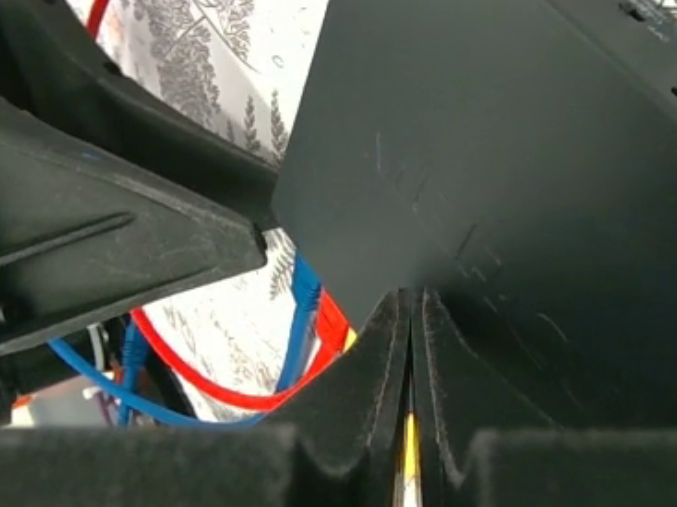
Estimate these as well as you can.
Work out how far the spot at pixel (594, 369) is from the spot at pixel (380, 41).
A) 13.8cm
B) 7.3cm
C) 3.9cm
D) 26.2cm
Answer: B)
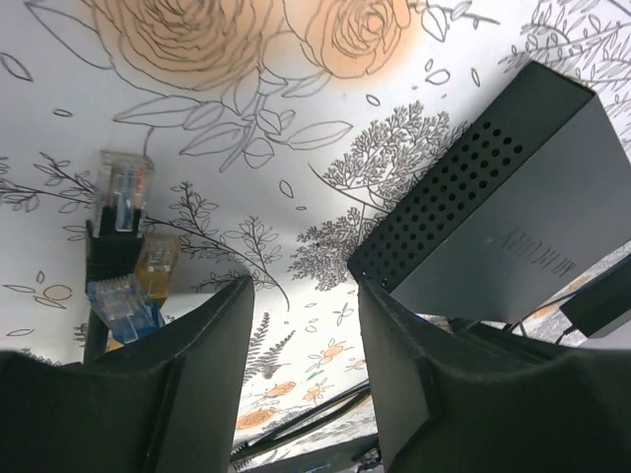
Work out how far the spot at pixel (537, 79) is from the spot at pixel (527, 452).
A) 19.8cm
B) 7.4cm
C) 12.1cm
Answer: C)
